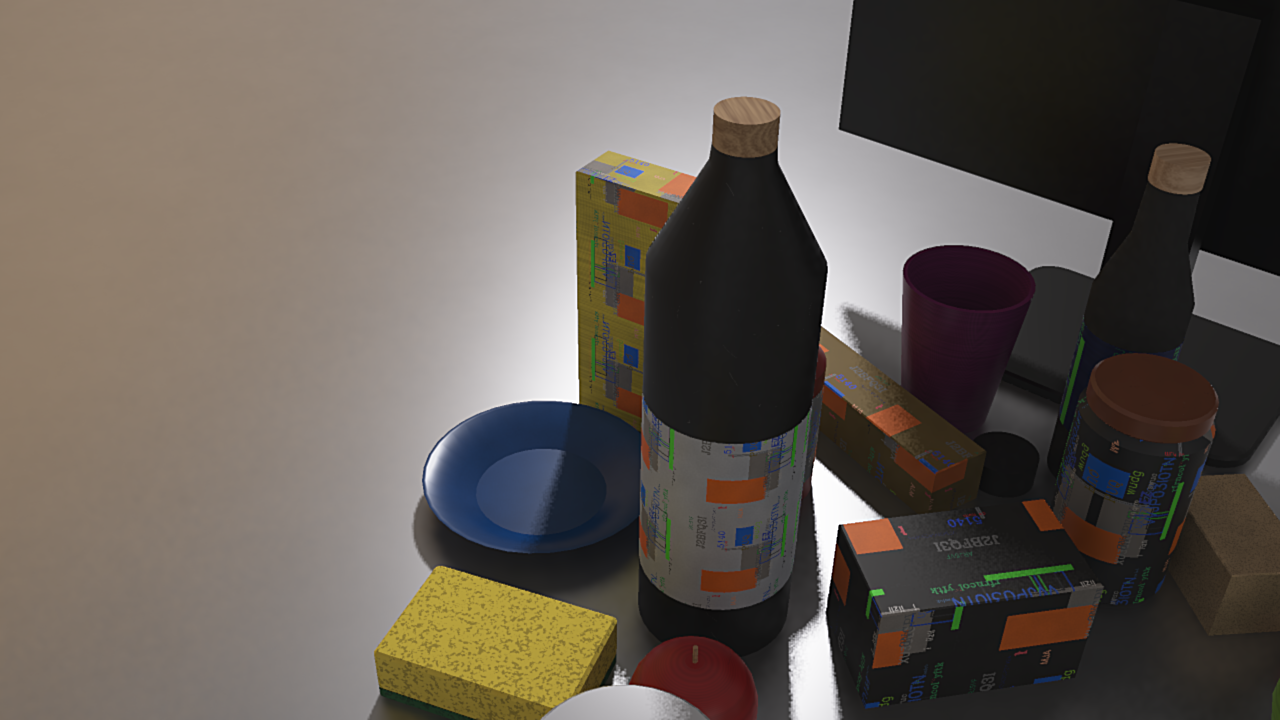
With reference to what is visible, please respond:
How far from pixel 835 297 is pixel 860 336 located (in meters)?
0.057

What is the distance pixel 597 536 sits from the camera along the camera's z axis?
30.13 inches

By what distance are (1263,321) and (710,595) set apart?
580 millimetres

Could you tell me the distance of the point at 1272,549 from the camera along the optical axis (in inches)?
28.46

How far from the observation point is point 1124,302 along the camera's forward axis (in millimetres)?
755

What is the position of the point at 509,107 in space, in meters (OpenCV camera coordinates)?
(-0.135, -0.261, 1.316)

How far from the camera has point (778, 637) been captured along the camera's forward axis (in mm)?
727

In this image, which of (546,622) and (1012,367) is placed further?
(1012,367)

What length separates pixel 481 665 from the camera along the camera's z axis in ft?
2.173

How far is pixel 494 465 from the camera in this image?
841mm

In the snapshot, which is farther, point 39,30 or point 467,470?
point 39,30

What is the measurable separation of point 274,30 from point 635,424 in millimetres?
852

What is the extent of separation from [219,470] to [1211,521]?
24.32 inches

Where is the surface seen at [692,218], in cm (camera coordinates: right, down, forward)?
(2.4, -6.5, 58.4)

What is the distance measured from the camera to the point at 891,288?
103.8cm

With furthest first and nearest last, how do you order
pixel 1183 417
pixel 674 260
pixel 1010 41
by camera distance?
pixel 1010 41
pixel 1183 417
pixel 674 260

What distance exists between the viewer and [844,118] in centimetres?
101.9

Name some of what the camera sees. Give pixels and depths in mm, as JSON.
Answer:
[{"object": "box", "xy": [896, 434], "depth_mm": 816}, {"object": "cap", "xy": [1007, 464], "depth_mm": 825}]
